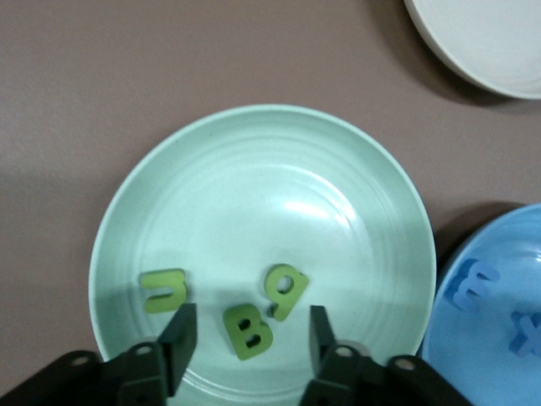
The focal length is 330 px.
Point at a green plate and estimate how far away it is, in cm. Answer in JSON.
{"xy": [254, 178], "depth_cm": 19.9}
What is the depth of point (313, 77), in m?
0.210
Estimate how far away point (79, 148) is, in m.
0.185
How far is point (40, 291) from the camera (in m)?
0.184
